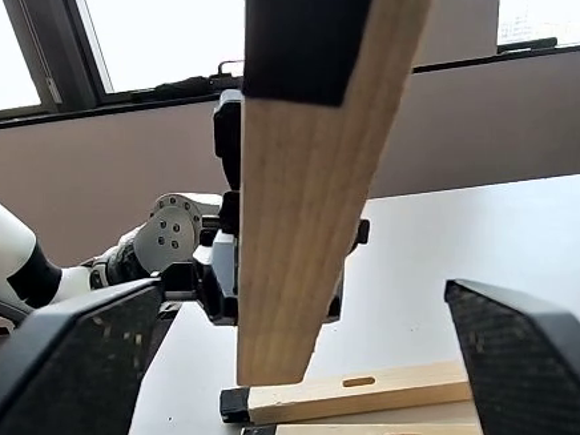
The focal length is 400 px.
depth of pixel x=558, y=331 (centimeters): 6
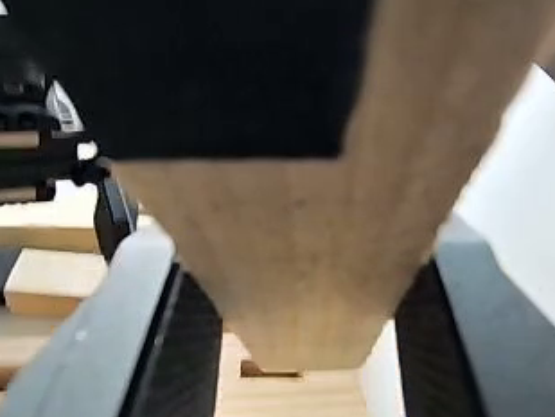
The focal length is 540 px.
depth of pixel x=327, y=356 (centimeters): 10
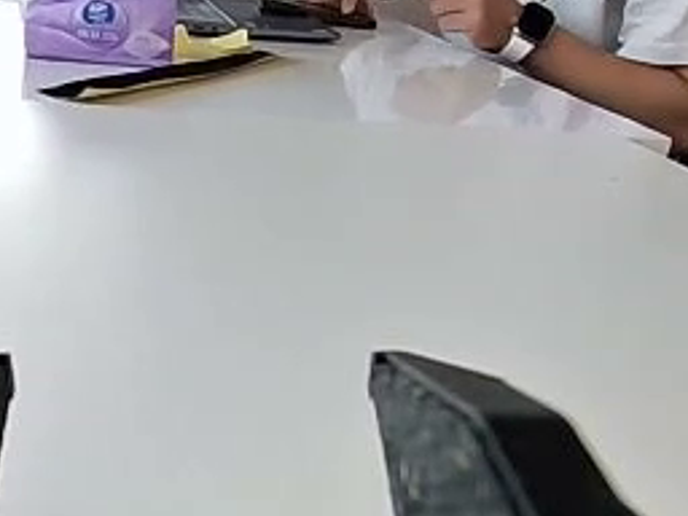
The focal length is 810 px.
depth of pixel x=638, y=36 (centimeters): 93
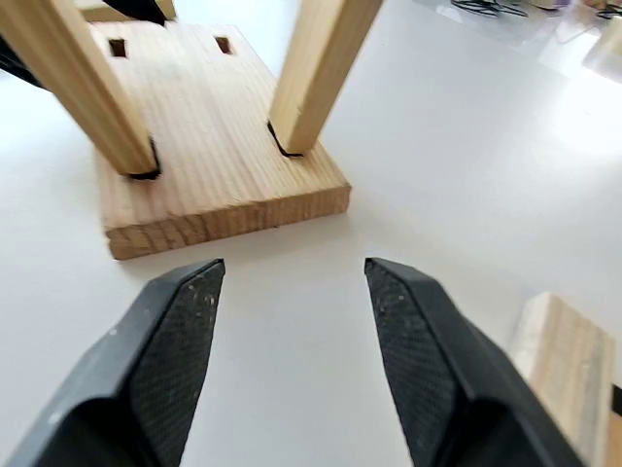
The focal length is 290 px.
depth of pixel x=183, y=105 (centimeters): 19
